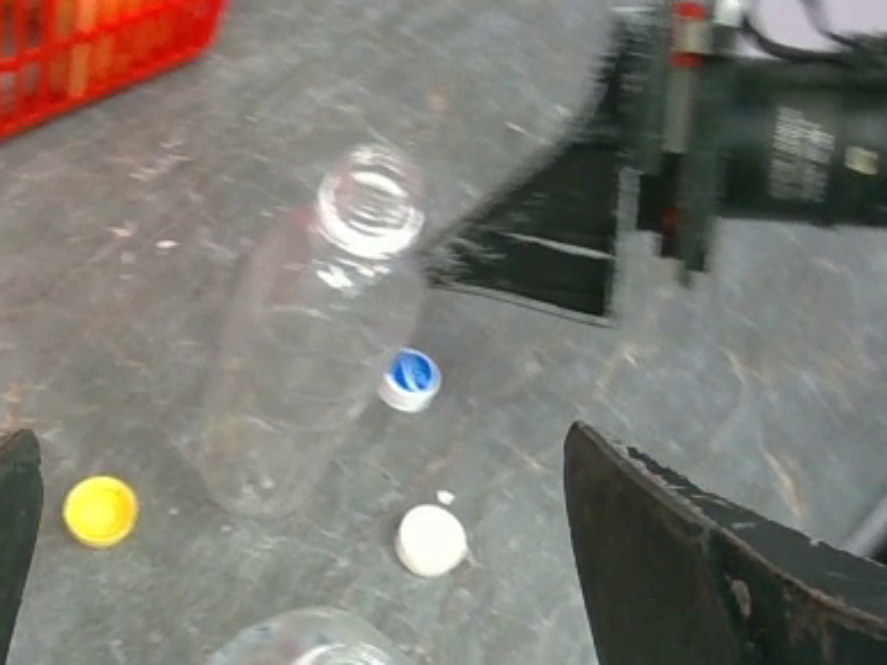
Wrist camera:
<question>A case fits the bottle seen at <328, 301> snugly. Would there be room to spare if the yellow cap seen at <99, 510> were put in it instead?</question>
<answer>yes</answer>
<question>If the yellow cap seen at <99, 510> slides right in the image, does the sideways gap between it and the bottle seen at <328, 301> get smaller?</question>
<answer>yes</answer>
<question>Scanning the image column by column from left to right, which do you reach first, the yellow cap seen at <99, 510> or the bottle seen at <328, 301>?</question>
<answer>the yellow cap</answer>
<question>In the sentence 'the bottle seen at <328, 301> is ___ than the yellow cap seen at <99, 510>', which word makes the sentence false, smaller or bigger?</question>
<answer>smaller</answer>
